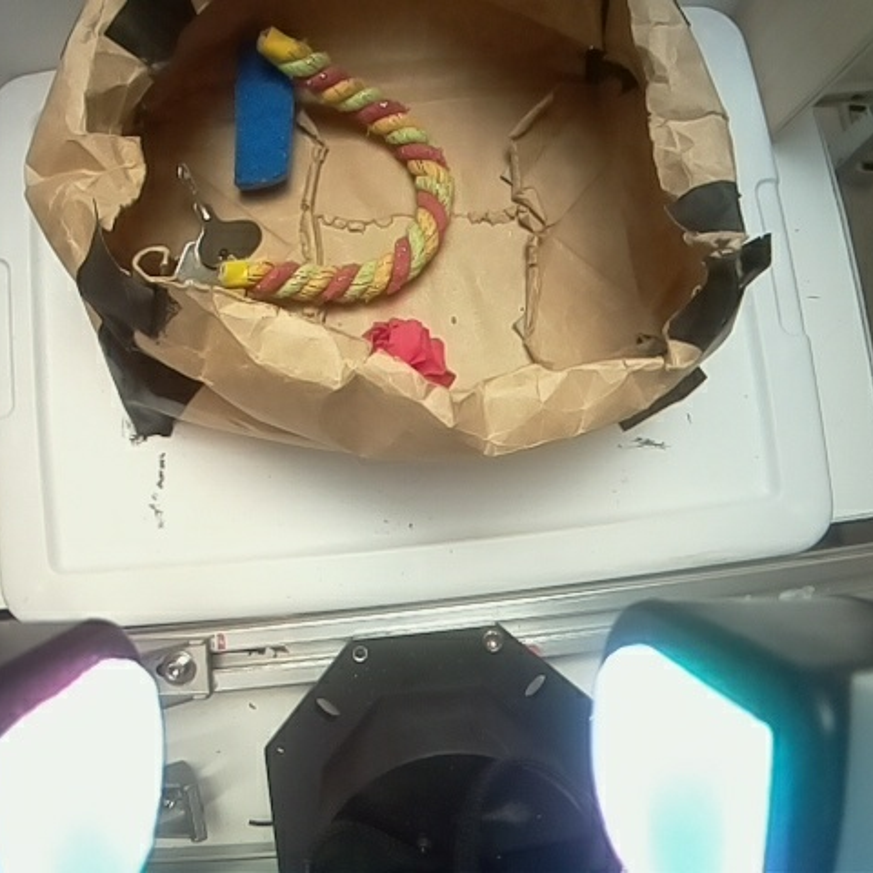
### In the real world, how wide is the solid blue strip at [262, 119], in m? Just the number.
0.029

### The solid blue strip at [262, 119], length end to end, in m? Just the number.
0.064

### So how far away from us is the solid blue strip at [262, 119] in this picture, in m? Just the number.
0.294

